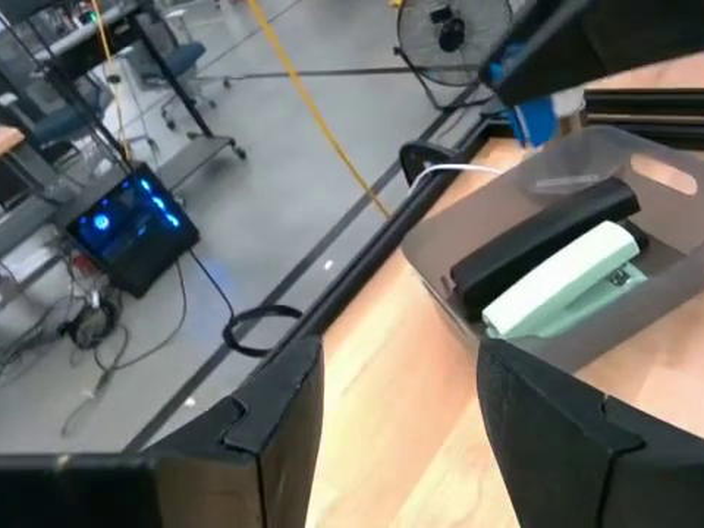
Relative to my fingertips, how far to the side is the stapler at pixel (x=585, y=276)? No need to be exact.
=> 15 cm right.
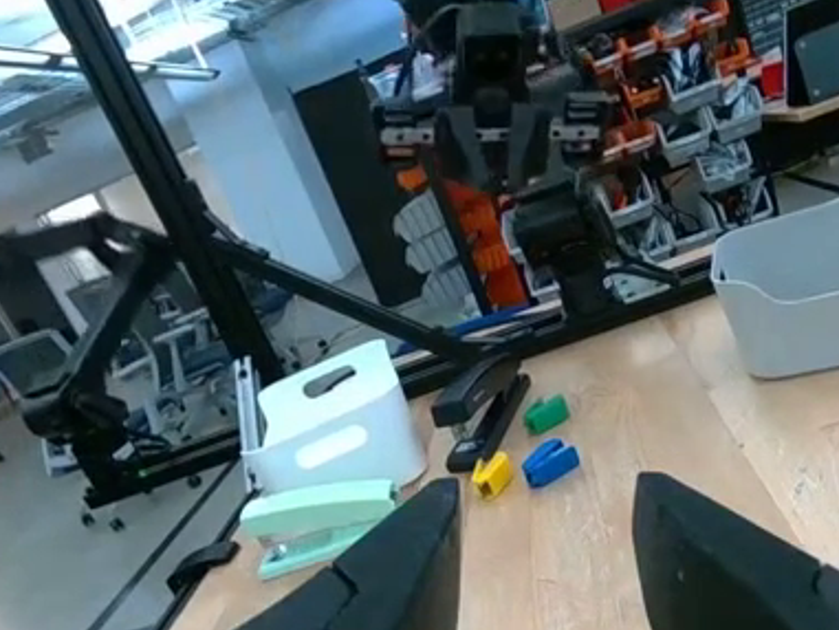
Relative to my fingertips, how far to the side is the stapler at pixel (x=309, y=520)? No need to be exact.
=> 13 cm left.
